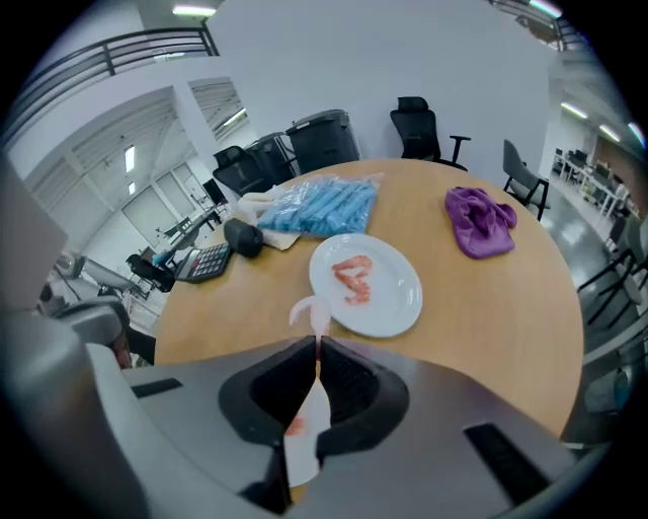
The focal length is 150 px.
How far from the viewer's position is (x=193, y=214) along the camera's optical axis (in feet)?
12.809

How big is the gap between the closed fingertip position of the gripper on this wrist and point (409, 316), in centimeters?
10.7

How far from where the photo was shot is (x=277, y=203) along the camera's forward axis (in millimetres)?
357

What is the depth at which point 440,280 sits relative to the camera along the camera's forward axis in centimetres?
16.9

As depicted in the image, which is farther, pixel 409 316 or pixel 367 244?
pixel 367 244

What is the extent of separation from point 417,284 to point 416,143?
1645mm

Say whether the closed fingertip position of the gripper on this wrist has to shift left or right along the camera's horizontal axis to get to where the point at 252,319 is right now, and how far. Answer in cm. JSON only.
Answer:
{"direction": "left", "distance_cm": 9.5}

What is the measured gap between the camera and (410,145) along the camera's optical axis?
1.076 meters

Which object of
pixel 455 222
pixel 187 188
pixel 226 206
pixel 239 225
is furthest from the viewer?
pixel 187 188

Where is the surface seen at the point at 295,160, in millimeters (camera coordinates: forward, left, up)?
(1429, 272, 1070)

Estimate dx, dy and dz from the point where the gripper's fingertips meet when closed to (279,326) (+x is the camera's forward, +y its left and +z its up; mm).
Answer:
(84, 47, -33)

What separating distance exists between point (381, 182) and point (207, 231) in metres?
2.560

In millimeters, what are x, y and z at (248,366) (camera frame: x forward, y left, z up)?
(59, 34, -49)

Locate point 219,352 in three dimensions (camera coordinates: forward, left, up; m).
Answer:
(0.183, 0.151, -0.134)

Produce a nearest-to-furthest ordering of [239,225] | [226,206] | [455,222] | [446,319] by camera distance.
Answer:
[446,319] < [455,222] < [239,225] < [226,206]

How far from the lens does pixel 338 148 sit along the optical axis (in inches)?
46.08

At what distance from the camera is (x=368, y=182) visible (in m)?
0.331

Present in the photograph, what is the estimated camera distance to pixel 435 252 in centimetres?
19.7

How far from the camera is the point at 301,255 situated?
272 mm

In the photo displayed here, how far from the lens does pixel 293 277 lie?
0.800 ft

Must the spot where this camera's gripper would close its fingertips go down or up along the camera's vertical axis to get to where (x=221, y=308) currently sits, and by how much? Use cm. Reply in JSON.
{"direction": "down", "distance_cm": 3.1}

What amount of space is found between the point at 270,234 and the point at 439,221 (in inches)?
13.32

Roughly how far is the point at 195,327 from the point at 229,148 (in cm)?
166.4

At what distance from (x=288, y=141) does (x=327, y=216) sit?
190.3 cm

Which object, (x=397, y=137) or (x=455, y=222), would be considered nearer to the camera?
(x=455, y=222)

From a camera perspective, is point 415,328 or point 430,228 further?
point 430,228

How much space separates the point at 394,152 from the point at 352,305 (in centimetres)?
203.8
